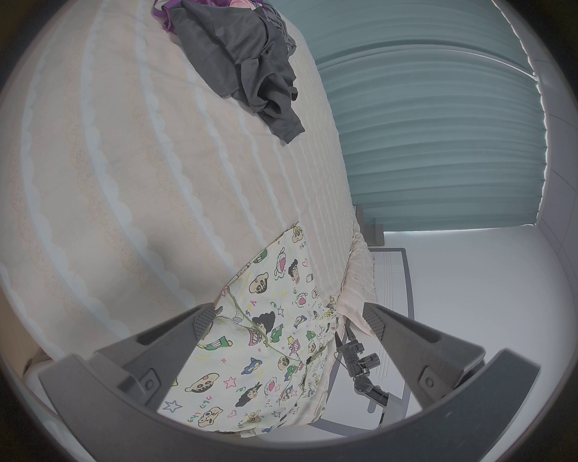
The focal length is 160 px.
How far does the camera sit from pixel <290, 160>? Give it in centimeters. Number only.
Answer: 37.9
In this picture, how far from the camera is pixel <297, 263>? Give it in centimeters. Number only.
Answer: 36.5
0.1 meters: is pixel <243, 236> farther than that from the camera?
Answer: yes
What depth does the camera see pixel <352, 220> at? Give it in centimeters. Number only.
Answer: 117.8
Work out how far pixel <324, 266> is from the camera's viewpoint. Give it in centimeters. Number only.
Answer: 54.6
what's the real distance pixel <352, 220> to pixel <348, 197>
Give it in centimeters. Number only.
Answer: 17.9
